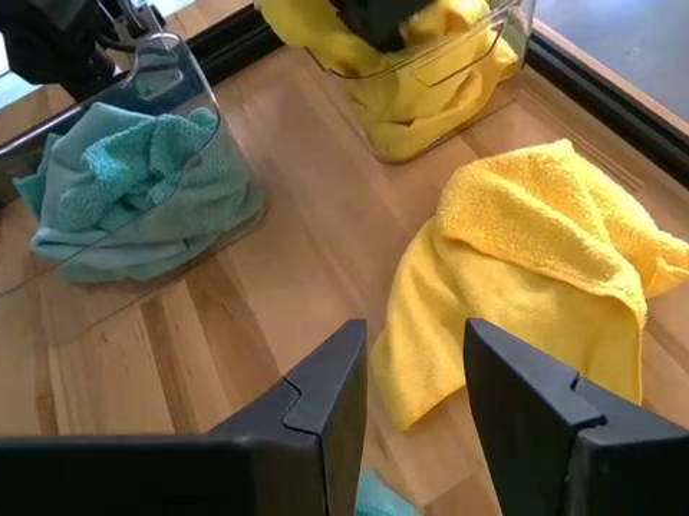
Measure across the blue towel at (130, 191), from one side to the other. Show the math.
True size ≈ 14.6 cm
Edges: (82, 119), (179, 264)
Size in pixels = sqrt((179 - 82)^2 + (264 - 119)^2) = 174 px
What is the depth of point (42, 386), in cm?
37.9
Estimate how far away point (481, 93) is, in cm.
37.6
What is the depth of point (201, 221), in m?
0.368
